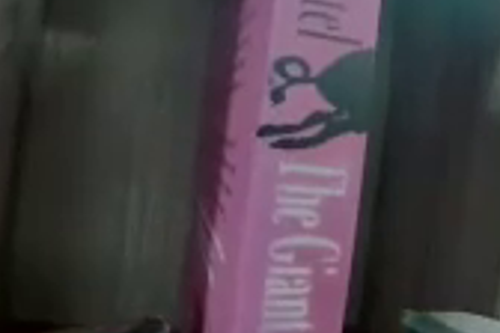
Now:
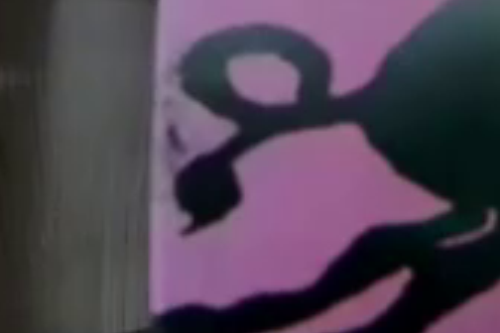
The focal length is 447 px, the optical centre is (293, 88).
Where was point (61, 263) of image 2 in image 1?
[102, 185]
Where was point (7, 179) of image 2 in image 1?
[66, 121]
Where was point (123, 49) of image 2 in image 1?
[158, 30]
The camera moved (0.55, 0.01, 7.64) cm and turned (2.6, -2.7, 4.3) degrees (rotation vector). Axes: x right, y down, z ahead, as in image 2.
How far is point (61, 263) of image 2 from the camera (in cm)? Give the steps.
In image 1: (102, 185)
Lens distortion: too large to triangulate
Depth ≈ 17.9 cm
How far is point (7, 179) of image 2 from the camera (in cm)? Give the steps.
In image 1: (66, 121)
Lens distortion: too large to triangulate
Depth ≈ 17.6 cm
